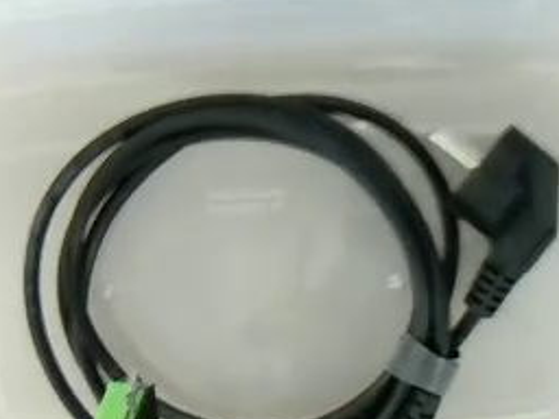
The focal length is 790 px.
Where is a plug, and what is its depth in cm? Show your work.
Location: (509, 195)
Opposite edges: (459, 190), (540, 256)
Size in the image = sqrt((540 - 459)^2 + (256 - 190)^2) = 104 px
Real size: about 3.6 cm
Depth = focal length * real size / size in the image = 790 * 3.6 / 104 = 27.3 cm
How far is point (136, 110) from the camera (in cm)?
28.8
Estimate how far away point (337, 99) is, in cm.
28.0
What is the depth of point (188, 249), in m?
0.297
